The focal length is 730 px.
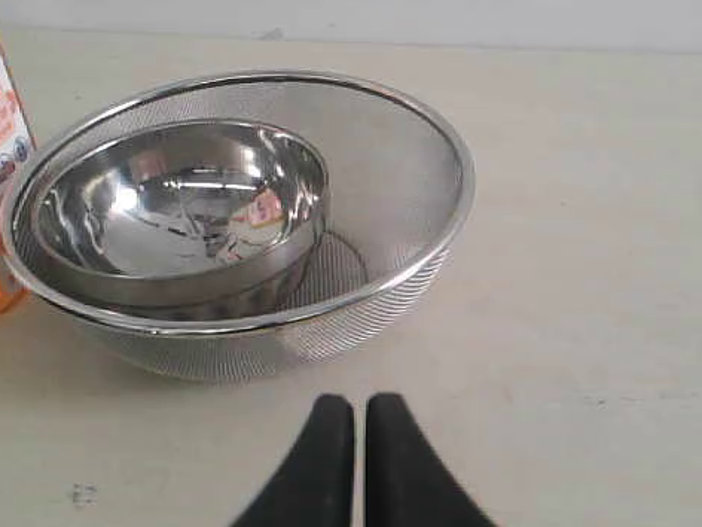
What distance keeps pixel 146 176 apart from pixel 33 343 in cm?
10.3

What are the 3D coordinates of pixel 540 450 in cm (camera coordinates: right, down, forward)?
(8.1, 8.0, 31.6)

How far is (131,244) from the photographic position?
38.3cm

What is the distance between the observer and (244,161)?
15.49 inches

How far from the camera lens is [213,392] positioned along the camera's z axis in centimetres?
35.0

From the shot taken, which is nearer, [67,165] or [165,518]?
[165,518]

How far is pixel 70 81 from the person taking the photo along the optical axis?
0.619m

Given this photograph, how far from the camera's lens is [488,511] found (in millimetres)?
294

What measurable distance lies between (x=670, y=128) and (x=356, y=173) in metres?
0.254

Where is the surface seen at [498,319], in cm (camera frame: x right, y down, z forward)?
(7.7, 2.9, 37.9)

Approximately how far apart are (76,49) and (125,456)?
18.61 inches

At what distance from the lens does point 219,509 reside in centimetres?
30.1

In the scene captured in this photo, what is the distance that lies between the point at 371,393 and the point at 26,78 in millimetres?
456

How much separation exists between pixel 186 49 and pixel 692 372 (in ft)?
1.671

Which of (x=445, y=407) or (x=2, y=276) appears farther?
(x=2, y=276)

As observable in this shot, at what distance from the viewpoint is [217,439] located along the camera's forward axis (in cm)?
32.8

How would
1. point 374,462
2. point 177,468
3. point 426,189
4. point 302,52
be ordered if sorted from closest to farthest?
1. point 374,462
2. point 177,468
3. point 426,189
4. point 302,52

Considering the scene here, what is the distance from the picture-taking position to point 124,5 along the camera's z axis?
0.683 meters

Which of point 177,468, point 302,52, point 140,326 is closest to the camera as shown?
point 140,326

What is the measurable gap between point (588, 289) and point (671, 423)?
0.091 meters

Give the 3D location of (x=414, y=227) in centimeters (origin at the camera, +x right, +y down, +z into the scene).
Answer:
(3.3, -1.9, 37.9)

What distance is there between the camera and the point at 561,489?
0.985 feet
